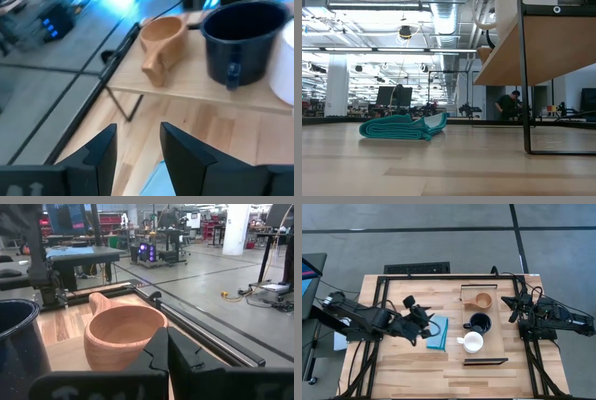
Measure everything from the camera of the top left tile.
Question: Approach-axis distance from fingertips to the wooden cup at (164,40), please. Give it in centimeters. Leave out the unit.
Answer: 23.5

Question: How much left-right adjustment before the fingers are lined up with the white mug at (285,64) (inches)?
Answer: 7.0 to the right

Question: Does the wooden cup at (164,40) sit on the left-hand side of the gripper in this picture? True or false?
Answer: false

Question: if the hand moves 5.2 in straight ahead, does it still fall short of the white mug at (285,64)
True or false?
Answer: false

